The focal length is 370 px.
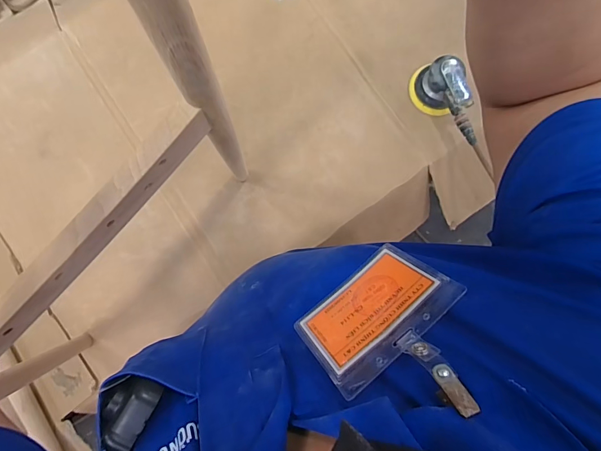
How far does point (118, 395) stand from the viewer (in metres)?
0.257

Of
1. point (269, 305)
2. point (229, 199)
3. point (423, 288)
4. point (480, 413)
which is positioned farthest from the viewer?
point (229, 199)

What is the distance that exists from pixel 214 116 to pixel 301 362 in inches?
10.55

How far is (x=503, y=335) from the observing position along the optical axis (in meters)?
0.208

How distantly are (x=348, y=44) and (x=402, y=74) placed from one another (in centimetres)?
13.8

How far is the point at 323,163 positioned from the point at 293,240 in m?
0.176

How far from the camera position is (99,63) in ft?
2.756

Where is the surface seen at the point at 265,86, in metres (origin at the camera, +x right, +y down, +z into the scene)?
(-0.078, -0.306, 0.819)

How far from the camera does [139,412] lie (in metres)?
0.250

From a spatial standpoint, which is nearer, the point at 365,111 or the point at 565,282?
the point at 565,282

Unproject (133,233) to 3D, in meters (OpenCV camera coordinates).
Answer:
(-0.354, 0.017, 0.788)

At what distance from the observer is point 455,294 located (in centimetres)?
23.3

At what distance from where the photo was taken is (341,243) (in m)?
0.818

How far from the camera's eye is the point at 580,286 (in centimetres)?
20.2

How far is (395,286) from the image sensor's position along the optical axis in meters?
0.265

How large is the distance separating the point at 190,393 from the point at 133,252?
597 millimetres

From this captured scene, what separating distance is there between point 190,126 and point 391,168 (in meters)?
0.519

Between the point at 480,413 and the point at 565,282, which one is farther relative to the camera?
the point at 565,282

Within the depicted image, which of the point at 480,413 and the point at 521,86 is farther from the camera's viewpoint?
the point at 521,86

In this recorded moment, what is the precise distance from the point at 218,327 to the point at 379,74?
68.3 cm

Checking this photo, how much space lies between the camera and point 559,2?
0.694ft

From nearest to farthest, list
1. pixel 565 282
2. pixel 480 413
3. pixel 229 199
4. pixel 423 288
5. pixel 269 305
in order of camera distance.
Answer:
pixel 480 413 → pixel 565 282 → pixel 423 288 → pixel 269 305 → pixel 229 199

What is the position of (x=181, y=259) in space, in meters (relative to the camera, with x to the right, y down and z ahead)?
(-0.254, 0.071, 0.790)
